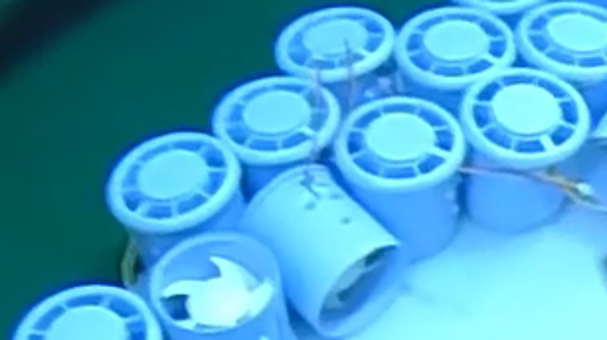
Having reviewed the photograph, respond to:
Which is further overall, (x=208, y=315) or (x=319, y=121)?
(x=319, y=121)

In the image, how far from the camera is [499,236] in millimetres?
576

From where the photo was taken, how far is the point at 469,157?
0.55 m

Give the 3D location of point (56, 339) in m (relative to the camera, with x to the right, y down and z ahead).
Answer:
(-0.096, 0.066, 0.491)

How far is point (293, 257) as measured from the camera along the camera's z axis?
52.4 centimetres

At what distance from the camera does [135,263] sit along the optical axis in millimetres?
589

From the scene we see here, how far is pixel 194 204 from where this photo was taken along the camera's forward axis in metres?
0.53

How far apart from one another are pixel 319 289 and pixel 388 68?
0.414ft

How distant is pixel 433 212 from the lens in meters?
0.55

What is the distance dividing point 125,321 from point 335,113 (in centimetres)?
14.0

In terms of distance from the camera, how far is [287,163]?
0.56 meters

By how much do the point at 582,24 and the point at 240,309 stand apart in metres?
0.22

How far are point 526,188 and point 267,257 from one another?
12.9 cm

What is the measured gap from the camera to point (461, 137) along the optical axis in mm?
556

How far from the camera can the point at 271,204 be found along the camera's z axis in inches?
21.05

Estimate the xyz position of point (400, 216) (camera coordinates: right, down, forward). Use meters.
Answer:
(0.042, 0.020, 0.549)

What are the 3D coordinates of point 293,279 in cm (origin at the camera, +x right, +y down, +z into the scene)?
(-0.4, 4.6, 52.7)

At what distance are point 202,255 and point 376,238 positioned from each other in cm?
7.3

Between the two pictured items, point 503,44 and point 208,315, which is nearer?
point 208,315

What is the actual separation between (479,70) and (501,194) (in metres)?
0.06
